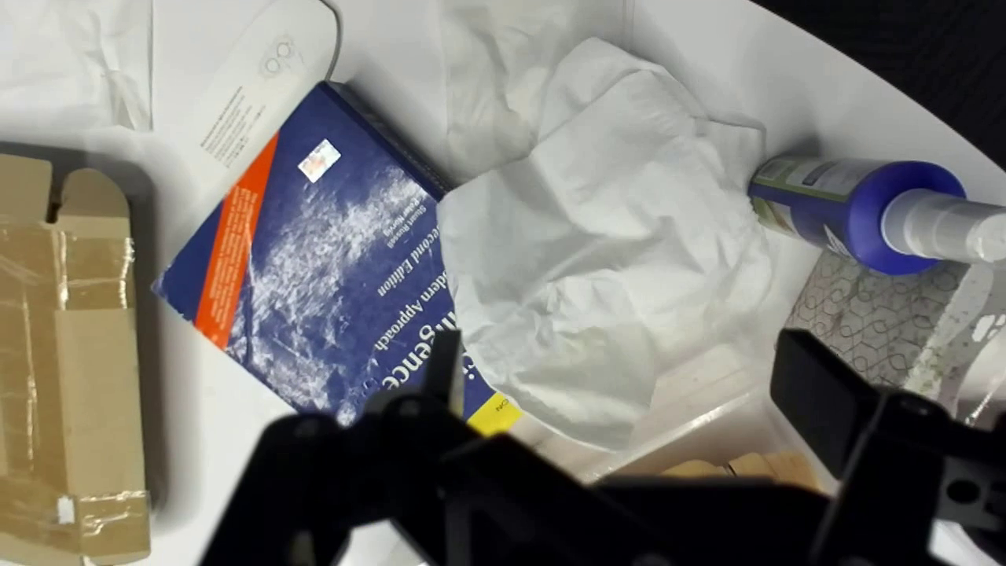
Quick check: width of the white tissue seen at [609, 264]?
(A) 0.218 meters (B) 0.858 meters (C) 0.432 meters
A
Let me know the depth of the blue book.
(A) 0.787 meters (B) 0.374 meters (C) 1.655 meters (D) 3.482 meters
B
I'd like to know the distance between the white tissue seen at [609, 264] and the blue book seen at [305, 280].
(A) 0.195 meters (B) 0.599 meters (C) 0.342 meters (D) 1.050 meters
A
